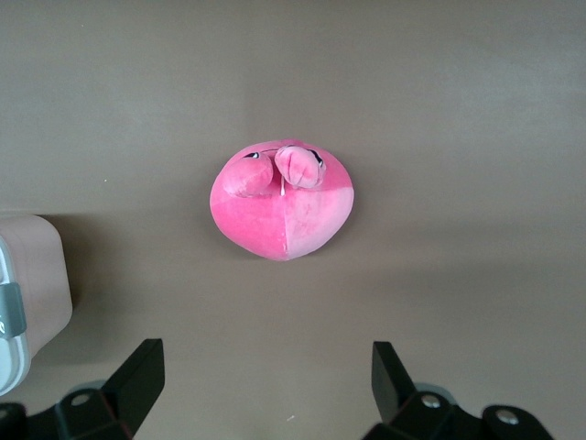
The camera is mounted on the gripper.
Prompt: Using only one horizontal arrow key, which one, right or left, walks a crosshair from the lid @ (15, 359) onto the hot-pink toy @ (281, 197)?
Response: right

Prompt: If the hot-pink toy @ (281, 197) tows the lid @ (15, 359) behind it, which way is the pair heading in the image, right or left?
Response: right

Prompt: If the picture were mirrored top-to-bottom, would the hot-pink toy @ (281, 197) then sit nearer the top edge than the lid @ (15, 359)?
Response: no

